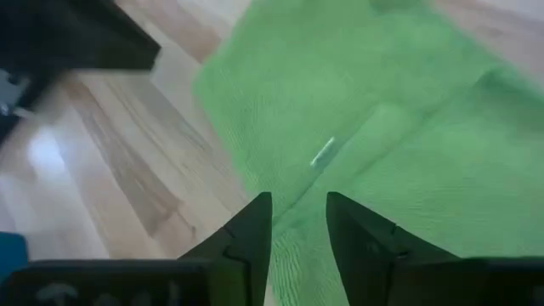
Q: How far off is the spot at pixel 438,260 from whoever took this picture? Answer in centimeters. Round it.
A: Close to 6 cm.
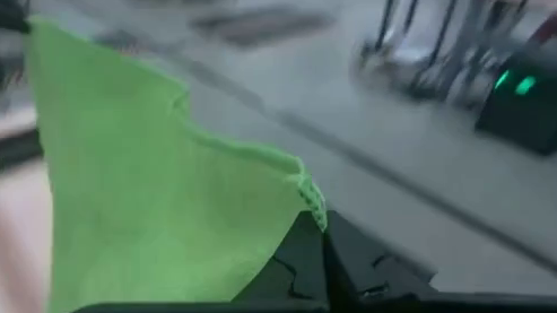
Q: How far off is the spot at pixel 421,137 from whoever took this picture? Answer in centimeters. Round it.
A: Close to 235 cm.
